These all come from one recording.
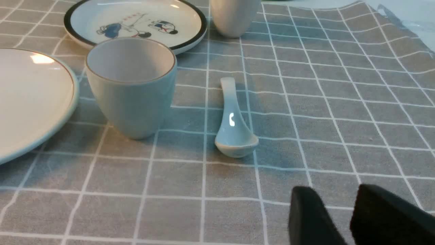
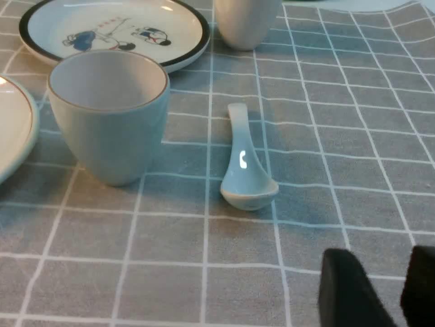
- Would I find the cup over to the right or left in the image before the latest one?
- left
